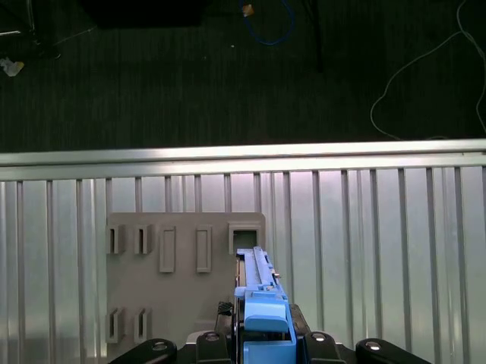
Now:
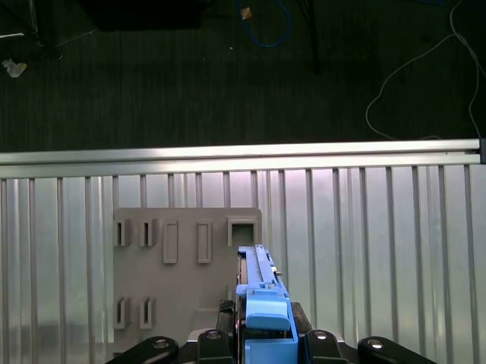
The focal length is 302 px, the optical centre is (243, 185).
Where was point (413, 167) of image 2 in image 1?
[427, 168]
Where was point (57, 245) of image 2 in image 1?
[46, 252]
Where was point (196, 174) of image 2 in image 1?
[195, 176]
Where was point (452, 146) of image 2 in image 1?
[470, 146]
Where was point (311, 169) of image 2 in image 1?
[318, 171]
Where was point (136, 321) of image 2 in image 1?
[130, 334]
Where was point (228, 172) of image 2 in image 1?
[230, 174]
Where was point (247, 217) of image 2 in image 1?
[249, 222]
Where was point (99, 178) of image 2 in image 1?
[91, 181]
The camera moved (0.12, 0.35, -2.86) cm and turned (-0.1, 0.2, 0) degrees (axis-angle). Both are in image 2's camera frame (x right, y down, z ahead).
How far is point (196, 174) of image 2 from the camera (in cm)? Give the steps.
Same point in image 1: (195, 176)
Lens distortion: small
Corrected for the turn = (195, 176) rotated by (0.1, -0.2, 0) degrees = (194, 175)
Parallax in x = 194 - 196 = -2 px, too small to triangulate
Depth by eye ≈ 43.2 cm
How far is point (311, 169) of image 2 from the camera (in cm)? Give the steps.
Same point in image 1: (318, 171)
Lens distortion: small
Corrected for the turn = (318, 171) rotated by (0.1, -0.2, 0) degrees = (317, 170)
Parallax in x = 317 - 311 = 6 px, too small to triangulate
Depth by eye ≈ 43.8 cm
